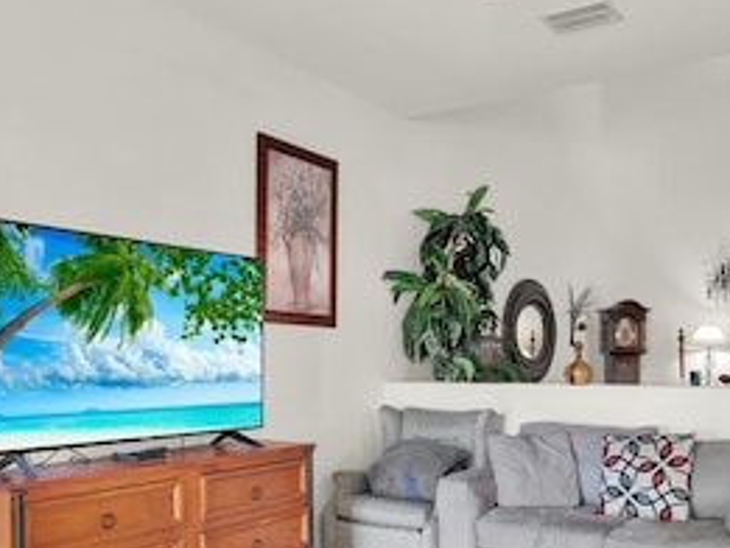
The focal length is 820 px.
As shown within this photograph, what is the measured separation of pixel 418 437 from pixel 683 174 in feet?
13.8

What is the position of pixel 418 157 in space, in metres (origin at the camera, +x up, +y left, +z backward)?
(0.77, -0.37, -5.75)

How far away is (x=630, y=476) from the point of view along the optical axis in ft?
12.0

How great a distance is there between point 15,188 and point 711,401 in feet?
11.0

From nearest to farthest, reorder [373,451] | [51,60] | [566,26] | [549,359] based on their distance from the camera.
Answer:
1. [51,60]
2. [566,26]
3. [373,451]
4. [549,359]

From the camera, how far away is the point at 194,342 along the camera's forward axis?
11.9 ft

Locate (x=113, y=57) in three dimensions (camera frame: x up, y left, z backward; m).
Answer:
(0.91, 1.08, -3.68)

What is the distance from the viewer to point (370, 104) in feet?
17.5

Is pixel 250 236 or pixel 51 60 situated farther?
pixel 250 236

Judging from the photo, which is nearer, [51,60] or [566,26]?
[51,60]

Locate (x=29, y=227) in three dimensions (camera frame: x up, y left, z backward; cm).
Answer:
(15, 122, -306)

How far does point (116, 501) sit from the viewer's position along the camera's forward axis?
291 centimetres

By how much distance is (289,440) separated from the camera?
4.39 meters

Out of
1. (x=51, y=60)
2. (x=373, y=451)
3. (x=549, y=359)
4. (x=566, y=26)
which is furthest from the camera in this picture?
(x=549, y=359)

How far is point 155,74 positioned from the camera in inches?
153

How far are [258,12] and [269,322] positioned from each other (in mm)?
1523

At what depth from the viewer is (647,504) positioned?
3570mm

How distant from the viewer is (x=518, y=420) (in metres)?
4.66

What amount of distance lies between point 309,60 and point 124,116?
4.17 feet

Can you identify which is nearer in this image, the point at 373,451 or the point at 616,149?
the point at 373,451

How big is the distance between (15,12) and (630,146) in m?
5.71

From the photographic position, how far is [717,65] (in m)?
5.80

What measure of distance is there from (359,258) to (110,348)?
2144mm
